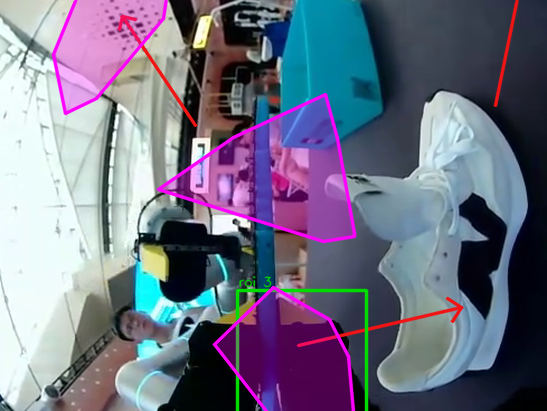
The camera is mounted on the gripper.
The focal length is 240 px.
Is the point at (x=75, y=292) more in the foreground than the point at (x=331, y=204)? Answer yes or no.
No.

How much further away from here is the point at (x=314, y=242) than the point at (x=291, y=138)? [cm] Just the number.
24.1

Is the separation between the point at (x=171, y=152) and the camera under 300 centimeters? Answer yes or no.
No.

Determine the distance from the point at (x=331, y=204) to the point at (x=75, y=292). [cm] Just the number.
540.9

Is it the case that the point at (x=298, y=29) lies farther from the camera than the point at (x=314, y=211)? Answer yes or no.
No.

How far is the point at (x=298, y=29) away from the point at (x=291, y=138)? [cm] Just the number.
30.5

